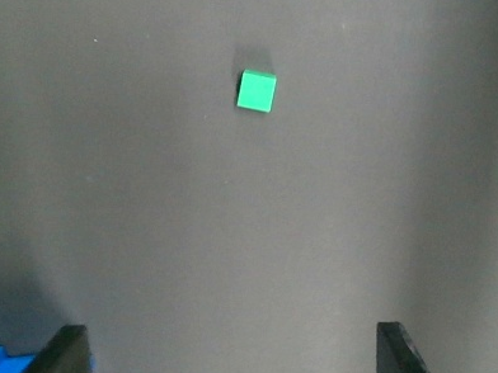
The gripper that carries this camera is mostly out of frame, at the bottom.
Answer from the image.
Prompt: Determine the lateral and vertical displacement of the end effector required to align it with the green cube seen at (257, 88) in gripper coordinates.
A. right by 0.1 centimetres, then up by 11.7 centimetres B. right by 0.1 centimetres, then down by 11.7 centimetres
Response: A. right by 0.1 centimetres, then up by 11.7 centimetres

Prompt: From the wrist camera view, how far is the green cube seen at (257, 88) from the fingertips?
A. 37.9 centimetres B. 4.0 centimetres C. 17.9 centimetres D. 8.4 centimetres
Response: A. 37.9 centimetres

